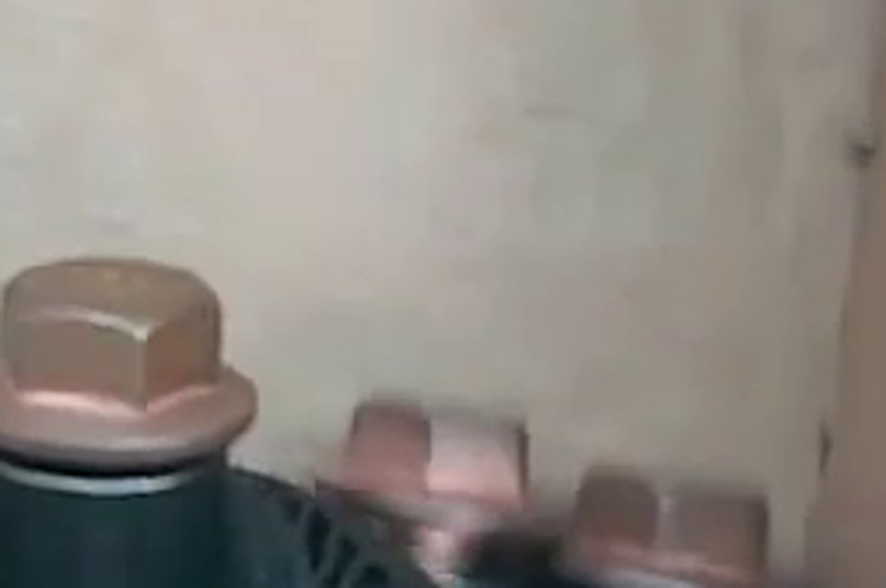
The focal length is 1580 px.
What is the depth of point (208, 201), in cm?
15.9
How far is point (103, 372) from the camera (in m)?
0.109
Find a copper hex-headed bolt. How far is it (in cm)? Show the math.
Position in the image: (99, 376)
Edges: (103, 260), (103, 467)
Size in pixels = 467 - 260 = 207 px
True size ~ 1.5 cm
Depth = focal length * true size / size in pixels = 1580 * 1.5 / 207 = 11.4 cm
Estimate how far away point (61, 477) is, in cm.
11.0
